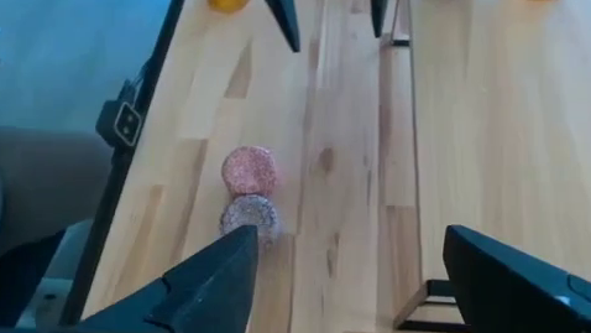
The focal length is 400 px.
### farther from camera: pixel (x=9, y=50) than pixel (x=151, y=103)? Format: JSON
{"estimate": true}

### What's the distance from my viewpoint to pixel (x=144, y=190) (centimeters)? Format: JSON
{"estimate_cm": 51}

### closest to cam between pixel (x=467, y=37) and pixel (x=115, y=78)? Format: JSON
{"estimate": "pixel (x=467, y=37)"}

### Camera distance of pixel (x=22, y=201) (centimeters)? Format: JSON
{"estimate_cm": 72}

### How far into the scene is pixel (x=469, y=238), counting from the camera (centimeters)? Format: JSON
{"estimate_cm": 9}

